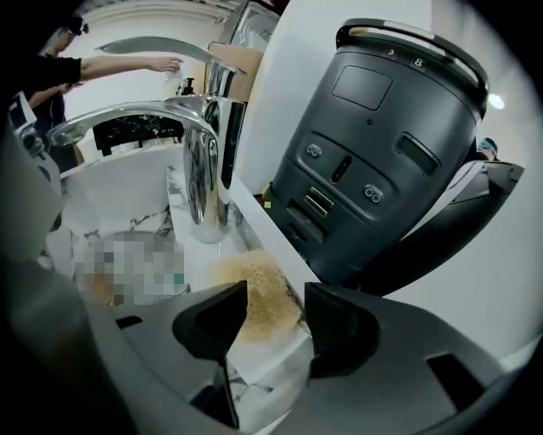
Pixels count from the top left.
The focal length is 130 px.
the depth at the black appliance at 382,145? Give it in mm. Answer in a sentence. The distance between the lens and the black appliance at 382,145 is 254 mm.
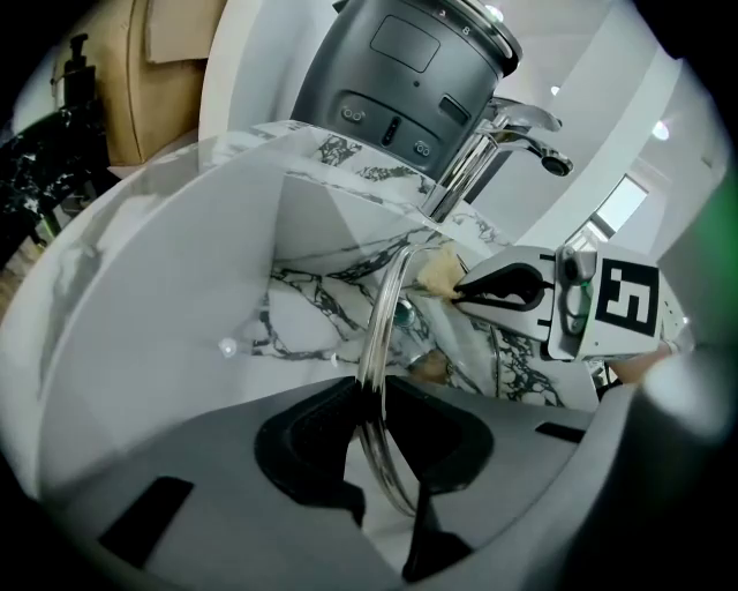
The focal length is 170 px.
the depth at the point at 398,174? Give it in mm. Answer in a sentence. The distance between the lens and the point at 398,174 is 221 mm.
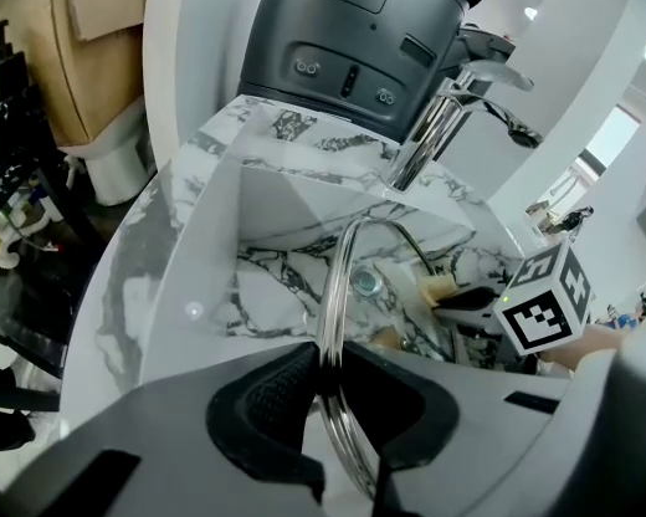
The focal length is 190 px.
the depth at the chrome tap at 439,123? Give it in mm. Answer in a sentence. The distance between the lens and the chrome tap at 439,123 is 163 mm.
